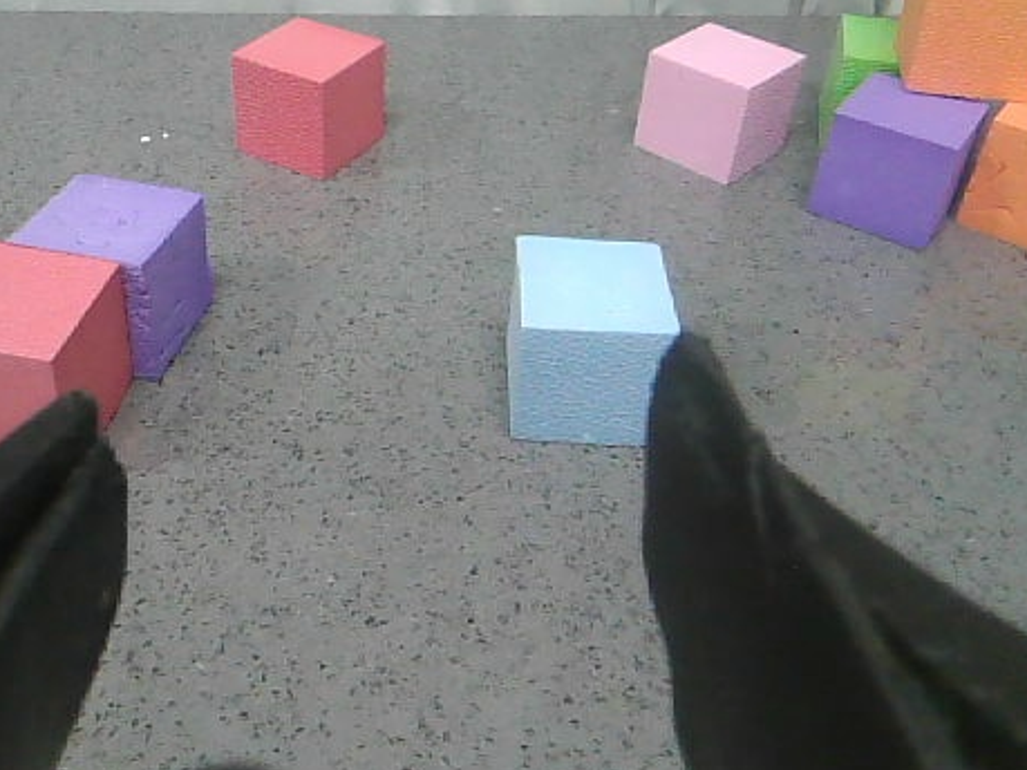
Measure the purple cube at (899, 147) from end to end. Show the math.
Physical size ≈ 7.2 cm
Endpoints: (870, 230), (918, 95)
Apparent size = √((918 − 870)² + (230 − 95)²) = 143 px
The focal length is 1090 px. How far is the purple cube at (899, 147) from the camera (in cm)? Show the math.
Distance = focal length × physical size ÷ apparent size = 1090 × 7.2 ÷ 143 = 54.9 cm
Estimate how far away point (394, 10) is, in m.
0.801
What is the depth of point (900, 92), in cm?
57.0
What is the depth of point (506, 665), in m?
0.358
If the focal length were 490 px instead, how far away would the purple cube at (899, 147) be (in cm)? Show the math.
Distance = focal length × physical size ÷ apparent size = 490 × 7.2 ÷ 143 = 24.7 cm
